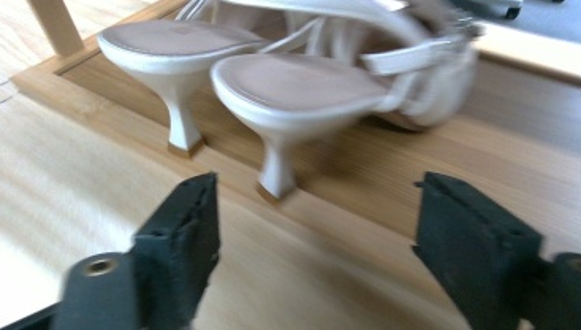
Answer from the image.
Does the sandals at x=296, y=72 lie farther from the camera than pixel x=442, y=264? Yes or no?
Yes
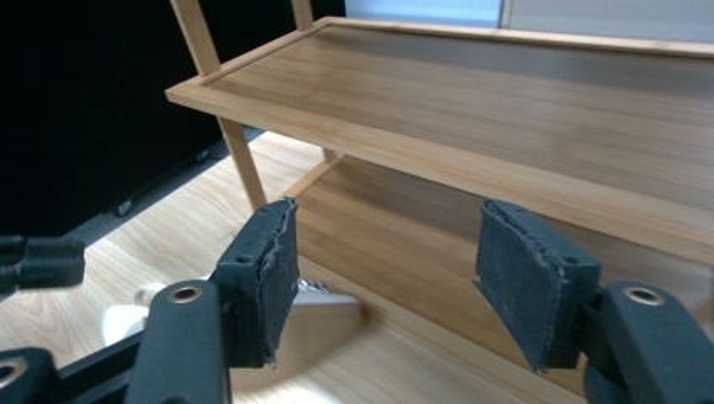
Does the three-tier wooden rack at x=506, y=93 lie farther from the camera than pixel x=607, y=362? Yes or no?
Yes
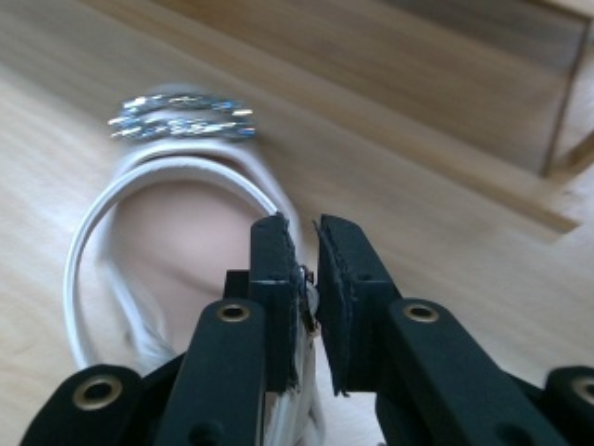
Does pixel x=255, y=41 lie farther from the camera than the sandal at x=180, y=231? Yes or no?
Yes
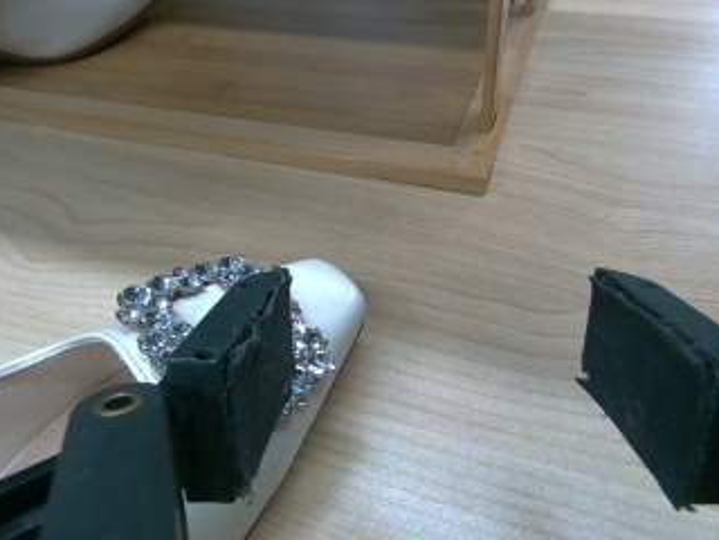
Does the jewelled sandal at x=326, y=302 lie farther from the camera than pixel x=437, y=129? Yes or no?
No
